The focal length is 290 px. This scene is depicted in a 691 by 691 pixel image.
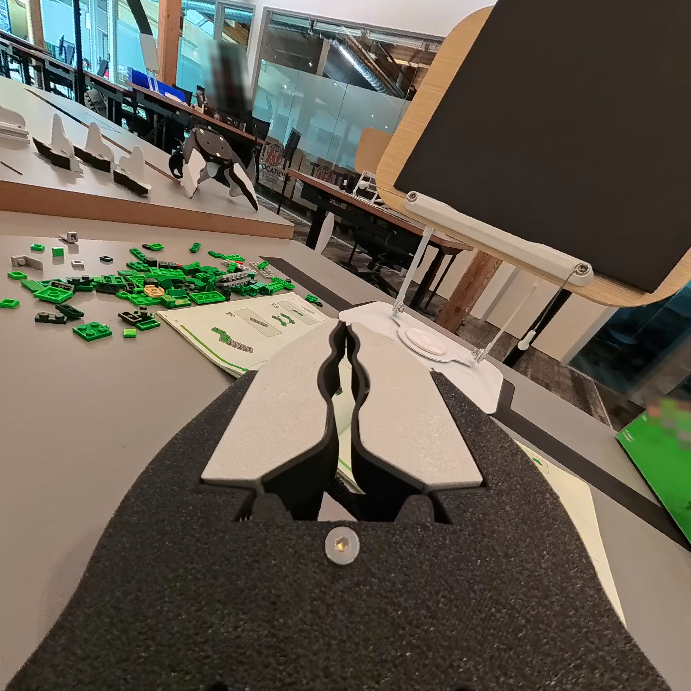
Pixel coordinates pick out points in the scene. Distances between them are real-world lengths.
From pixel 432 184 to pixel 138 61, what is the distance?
6.90 m

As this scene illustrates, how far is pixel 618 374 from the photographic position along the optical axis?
3.12 meters

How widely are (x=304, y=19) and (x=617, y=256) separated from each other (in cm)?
584.6

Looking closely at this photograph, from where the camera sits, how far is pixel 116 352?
0.676ft

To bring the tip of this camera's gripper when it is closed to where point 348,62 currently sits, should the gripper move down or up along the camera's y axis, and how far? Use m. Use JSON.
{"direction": "up", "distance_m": 3.744}

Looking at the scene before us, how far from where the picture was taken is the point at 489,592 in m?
0.04

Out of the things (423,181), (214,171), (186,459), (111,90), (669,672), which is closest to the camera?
(186,459)

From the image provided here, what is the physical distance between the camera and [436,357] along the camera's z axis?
1.255 ft

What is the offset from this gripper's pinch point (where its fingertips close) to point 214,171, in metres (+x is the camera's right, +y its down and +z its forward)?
(-0.280, -0.360, 0.474)

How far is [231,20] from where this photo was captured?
4.73 m

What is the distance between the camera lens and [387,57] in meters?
3.58

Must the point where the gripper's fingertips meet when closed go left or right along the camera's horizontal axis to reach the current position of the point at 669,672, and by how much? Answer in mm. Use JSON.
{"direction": "right", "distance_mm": 178}

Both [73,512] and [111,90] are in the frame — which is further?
[111,90]

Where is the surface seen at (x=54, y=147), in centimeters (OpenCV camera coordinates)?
(-41.0, -28.0, 41.0)

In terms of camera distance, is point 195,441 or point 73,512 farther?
point 73,512

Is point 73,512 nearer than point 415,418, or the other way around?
point 415,418

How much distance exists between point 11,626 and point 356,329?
15.3 cm

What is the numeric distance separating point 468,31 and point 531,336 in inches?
48.89

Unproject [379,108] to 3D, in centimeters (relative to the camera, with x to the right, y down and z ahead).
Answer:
(44.6, -308.3, 376.6)

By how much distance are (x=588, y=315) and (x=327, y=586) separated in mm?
3941

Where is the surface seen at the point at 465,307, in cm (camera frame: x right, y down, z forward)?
(97.1, -30.5, 235.3)

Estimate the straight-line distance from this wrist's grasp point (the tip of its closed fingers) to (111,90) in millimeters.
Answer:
4613

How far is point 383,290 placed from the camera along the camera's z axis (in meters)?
2.61

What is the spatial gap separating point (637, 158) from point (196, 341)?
432 millimetres

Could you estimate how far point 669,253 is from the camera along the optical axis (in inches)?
10.18

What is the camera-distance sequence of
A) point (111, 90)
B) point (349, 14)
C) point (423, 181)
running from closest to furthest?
point (423, 181) < point (111, 90) < point (349, 14)

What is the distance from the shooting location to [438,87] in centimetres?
35.2
